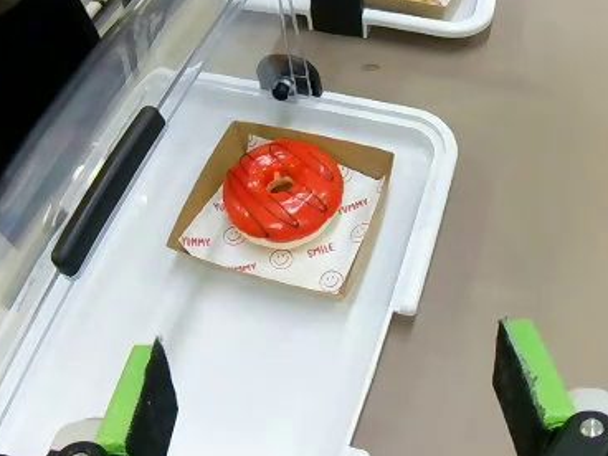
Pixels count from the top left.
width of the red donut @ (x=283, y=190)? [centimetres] 9.1
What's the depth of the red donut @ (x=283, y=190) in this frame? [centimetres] 45.5
